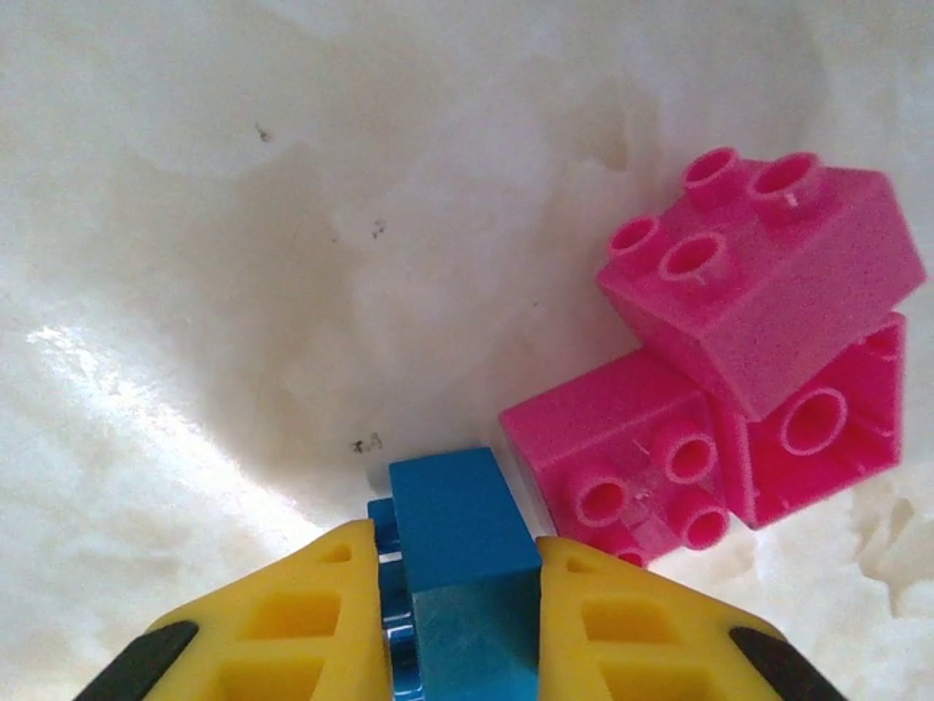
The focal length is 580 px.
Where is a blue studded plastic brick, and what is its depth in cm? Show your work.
Location: (461, 526)
Edge pixels: (399, 529), (517, 508)
Size in pixels = √((517 − 399)² + (529 − 508)²) = 120 px
Physical size ≈ 1.9 cm
Distance from the camera = focal length × physical size ÷ size in pixels = 580 × 1.9 ÷ 120 = 9.2 cm
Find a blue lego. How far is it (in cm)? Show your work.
Location: (472, 561)
Edge pixels: (407, 589), (538, 569)
Size in pixels = √((538 − 407)² + (589 − 569)²) = 133 px
Physical size ≈ 1.8 cm
Distance from the camera = focal length × physical size ÷ size in pixels = 580 × 1.8 ÷ 133 = 7.8 cm
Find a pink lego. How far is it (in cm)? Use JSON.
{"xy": [780, 259], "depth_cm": 7.4}
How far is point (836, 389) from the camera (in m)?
0.101
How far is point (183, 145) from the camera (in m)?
0.080
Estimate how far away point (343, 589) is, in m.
0.072
